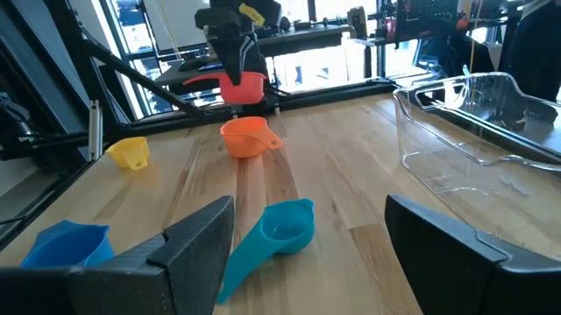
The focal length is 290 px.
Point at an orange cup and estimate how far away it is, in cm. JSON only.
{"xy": [250, 138], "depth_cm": 49.4}
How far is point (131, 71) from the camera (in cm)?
66.9
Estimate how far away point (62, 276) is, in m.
0.034
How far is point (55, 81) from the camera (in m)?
2.126
